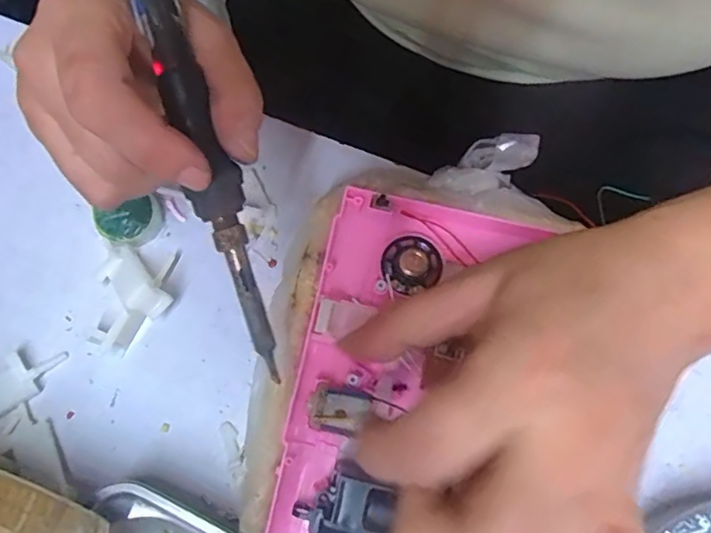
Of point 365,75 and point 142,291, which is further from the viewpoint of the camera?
point 365,75

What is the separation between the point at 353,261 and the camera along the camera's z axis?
0.875ft

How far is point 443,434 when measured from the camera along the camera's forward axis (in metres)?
0.161

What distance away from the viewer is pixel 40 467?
260mm

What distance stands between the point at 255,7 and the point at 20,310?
0.310 m

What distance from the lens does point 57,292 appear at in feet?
0.937

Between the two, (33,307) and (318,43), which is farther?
(318,43)

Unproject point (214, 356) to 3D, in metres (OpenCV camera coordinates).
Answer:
(-0.073, 0.047, 0.284)

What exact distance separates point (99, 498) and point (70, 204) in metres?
0.158

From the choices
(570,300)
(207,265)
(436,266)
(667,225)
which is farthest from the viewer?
(207,265)

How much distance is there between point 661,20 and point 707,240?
0.092 meters

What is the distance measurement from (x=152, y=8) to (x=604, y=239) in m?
0.177

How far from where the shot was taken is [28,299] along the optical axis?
11.20 inches

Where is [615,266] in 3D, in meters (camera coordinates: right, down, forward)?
(0.083, 0.000, 0.186)

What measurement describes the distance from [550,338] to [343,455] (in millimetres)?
115

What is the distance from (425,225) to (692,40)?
13.0 centimetres

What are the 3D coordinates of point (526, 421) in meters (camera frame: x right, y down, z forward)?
(0.048, 0.044, 0.161)

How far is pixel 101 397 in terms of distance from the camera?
0.908 feet

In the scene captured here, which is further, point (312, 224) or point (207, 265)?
point (207, 265)

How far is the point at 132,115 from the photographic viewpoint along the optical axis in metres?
0.168

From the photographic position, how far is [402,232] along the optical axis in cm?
26.7

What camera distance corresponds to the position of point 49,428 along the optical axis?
0.882ft

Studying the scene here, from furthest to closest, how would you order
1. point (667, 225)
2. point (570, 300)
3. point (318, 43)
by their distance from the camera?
point (318, 43), point (667, 225), point (570, 300)
